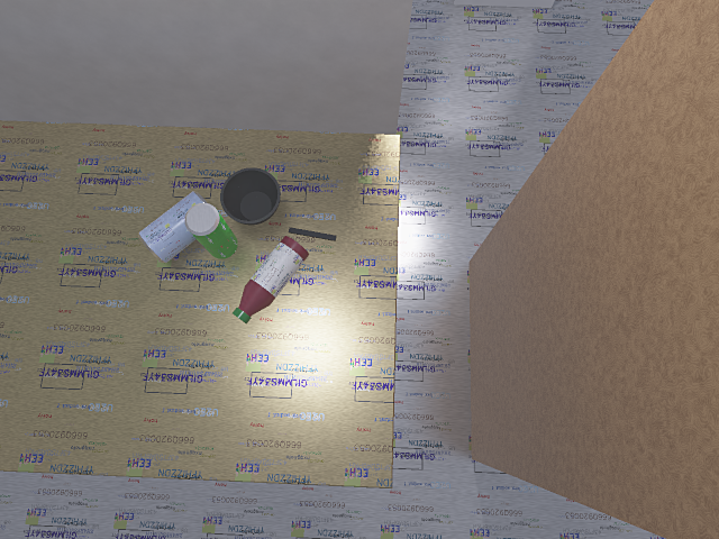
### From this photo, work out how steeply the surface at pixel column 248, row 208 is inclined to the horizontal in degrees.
roughly 0°

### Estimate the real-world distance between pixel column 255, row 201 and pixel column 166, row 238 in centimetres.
roughly 16.6 cm

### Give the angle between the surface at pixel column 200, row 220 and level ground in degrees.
roughly 0°

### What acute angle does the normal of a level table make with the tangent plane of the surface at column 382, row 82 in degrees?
roughly 0°

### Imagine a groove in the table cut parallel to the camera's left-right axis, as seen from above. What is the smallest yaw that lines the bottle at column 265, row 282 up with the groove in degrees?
roughly 54°

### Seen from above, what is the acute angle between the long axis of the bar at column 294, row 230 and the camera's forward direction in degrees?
roughly 79°

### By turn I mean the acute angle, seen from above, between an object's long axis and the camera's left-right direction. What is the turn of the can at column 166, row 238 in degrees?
roughly 42°

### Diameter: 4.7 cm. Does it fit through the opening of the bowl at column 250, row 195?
yes

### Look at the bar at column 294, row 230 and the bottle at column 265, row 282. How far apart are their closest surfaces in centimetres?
roughly 2.0 cm

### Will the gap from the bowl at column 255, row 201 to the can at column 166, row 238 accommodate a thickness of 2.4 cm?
no

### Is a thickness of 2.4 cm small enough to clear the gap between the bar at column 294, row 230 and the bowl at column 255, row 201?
yes

